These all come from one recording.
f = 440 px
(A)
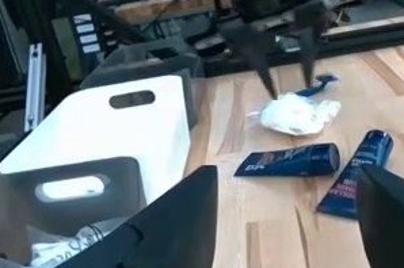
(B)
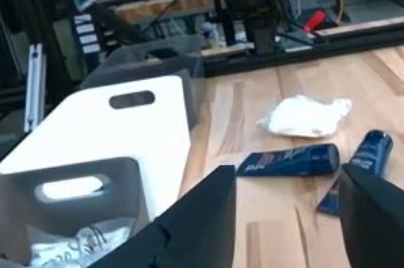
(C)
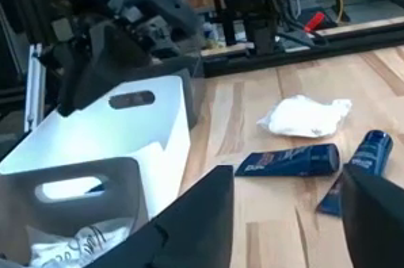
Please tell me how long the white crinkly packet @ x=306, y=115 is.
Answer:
0.09m.
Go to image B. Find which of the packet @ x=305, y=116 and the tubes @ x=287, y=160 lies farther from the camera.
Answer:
The packet.
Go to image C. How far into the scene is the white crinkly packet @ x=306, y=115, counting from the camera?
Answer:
0.51m.
